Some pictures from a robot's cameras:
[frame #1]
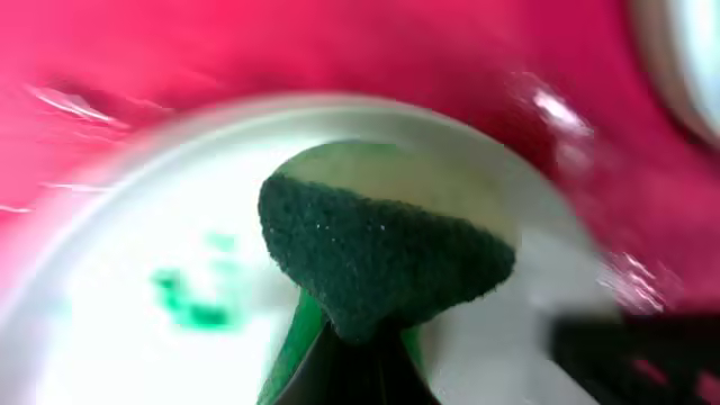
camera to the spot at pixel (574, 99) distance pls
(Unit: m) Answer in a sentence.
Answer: The camera is 0.125m from the spot at pixel (574, 99).
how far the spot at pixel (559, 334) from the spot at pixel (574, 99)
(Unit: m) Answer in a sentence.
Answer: I'd say 0.082m.
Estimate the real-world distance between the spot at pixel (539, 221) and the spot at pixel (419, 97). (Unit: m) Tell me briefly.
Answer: 0.056m or so.
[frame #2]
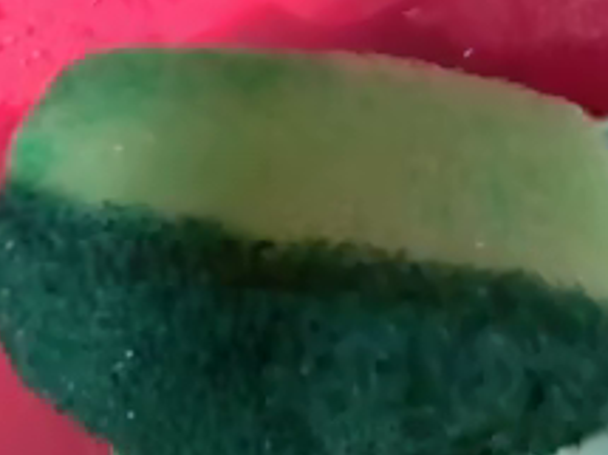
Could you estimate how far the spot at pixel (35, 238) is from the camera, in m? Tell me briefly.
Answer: About 0.074m.
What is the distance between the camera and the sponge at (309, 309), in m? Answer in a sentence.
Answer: Its depth is about 0.071m.
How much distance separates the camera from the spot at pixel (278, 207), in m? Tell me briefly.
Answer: Around 0.072m.
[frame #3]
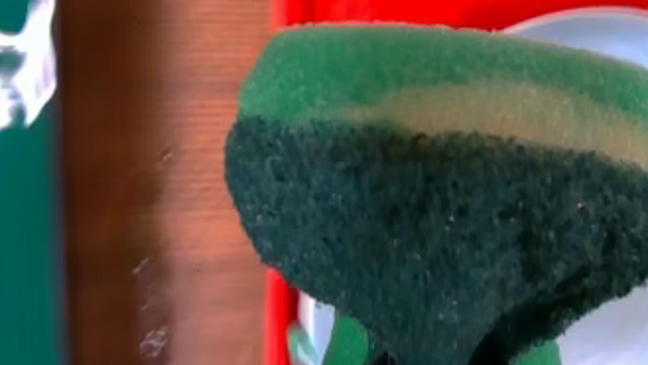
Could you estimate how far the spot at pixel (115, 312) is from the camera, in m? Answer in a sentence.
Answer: It's about 0.208m away.
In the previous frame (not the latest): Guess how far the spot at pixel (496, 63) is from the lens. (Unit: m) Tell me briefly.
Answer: 0.173m.
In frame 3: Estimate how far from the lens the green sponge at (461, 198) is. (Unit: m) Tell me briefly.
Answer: Estimated at 0.072m.
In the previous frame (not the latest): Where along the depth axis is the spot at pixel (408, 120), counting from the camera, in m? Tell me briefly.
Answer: About 0.078m.
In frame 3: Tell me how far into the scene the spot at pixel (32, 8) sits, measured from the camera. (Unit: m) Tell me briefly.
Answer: Looks like 0.181m.
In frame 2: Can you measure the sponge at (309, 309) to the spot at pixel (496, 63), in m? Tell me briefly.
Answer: roughly 0.114m
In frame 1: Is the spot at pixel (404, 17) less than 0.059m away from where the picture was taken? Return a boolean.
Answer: False
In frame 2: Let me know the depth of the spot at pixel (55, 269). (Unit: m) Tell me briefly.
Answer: Close to 0.073m.
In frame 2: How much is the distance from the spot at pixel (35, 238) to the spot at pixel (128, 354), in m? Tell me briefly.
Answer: Somewhere around 0.012m.
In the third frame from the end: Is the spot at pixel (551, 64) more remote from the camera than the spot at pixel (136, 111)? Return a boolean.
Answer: True
